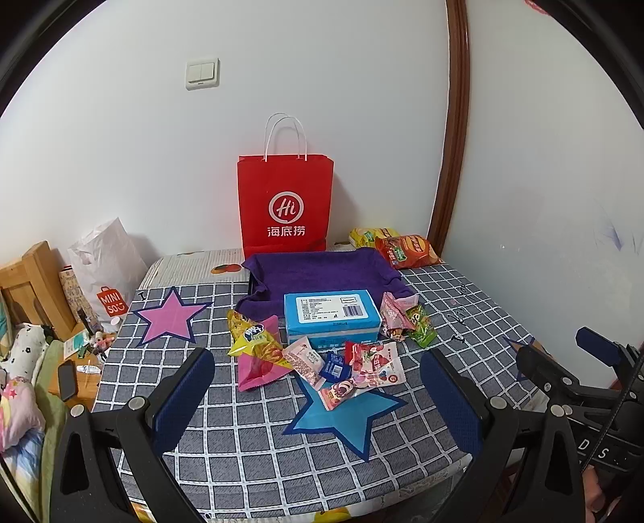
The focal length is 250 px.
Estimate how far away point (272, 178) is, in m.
0.530
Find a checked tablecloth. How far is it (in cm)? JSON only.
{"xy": [249, 454], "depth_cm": 24.0}
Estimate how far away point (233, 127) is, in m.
0.531
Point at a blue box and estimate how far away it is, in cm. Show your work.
Position in the image: (332, 318)
Opposite edges: (285, 321), (380, 317)
Apparent size = √((380 − 285)² + (321 − 317)²) = 95 px
Real size ≈ 15.7 cm
Distance from the camera = focal length × real size ÷ apparent size = 250 × 15.7 ÷ 95 = 41.3 cm
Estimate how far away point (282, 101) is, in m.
0.525
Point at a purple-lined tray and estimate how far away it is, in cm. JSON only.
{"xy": [318, 273], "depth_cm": 61.1}
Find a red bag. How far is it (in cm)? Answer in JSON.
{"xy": [285, 200], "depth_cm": 57.0}
